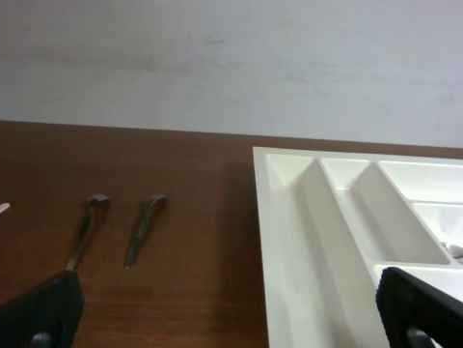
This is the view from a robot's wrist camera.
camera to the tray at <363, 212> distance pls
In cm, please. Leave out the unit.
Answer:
42.9
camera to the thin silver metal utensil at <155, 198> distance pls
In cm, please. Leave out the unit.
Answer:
42.0
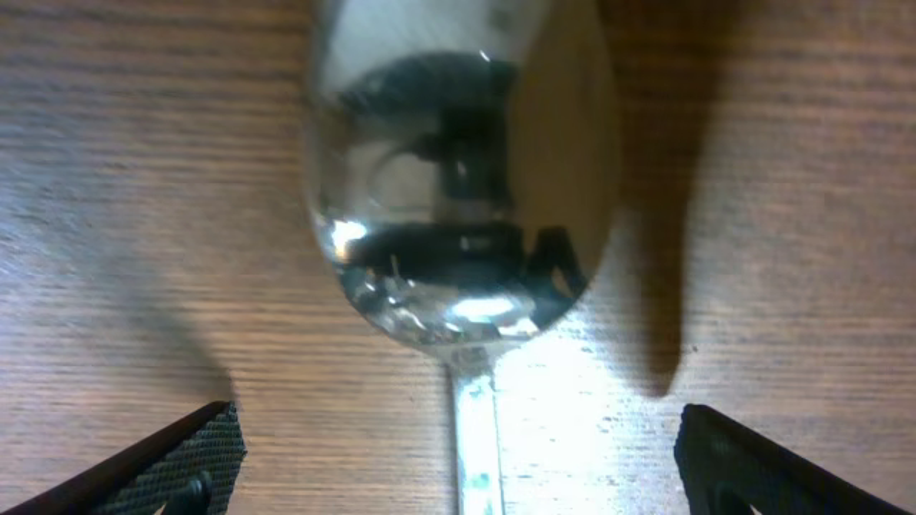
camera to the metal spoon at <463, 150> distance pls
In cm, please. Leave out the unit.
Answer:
6.1
